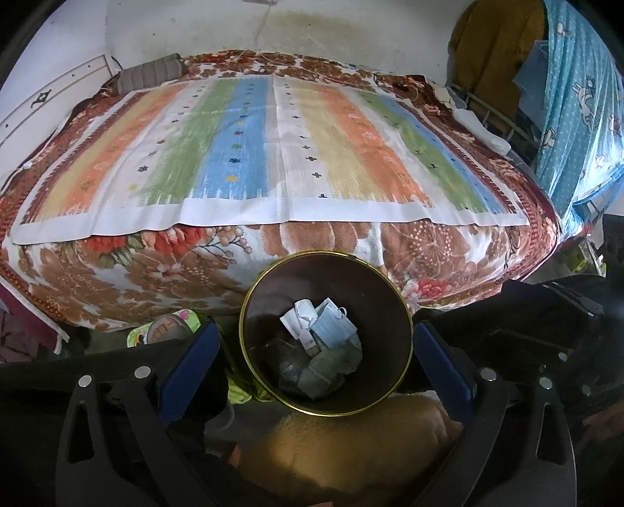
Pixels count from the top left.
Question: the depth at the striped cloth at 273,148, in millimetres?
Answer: 438 millimetres.

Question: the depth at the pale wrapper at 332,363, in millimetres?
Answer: 427 millimetres.

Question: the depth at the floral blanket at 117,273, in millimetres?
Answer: 317 millimetres.

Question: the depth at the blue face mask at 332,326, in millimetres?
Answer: 445 millimetres.

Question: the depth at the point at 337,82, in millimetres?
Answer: 922 millimetres.

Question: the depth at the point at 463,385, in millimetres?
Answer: 61 millimetres.

